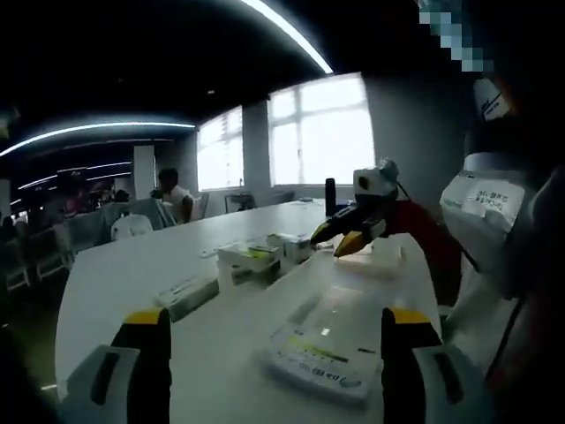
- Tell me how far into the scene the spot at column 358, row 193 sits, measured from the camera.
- Somewhere near 1.1 feet.
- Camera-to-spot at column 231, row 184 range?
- 12.5 feet, roughly.
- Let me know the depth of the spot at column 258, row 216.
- That's 3.7 feet.
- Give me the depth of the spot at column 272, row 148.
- The camera is 10.1 feet from the spot at column 272, row 148.
